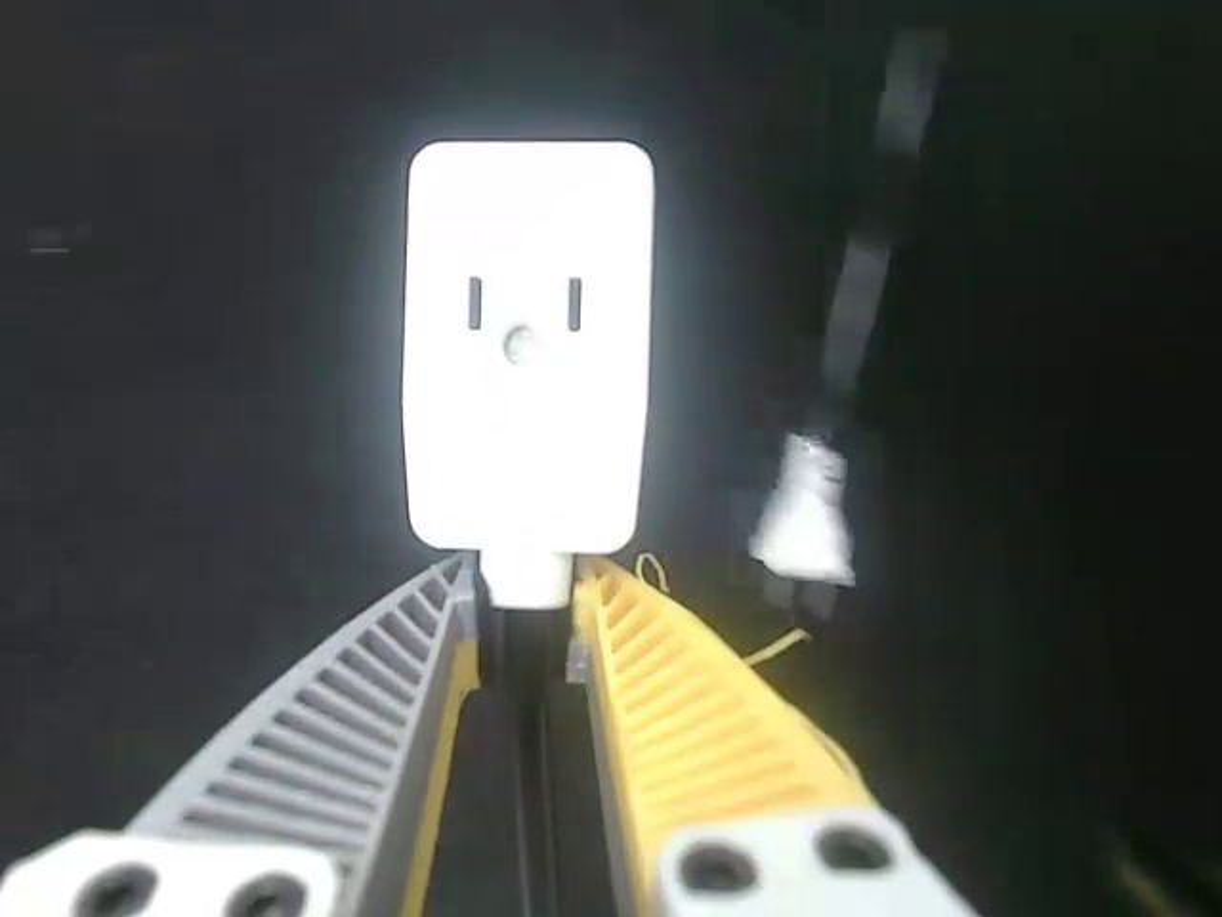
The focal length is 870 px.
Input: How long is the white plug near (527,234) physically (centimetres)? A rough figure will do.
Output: 6
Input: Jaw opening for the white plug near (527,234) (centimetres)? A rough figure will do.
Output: 3
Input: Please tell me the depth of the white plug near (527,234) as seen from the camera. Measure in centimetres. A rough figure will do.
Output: 11
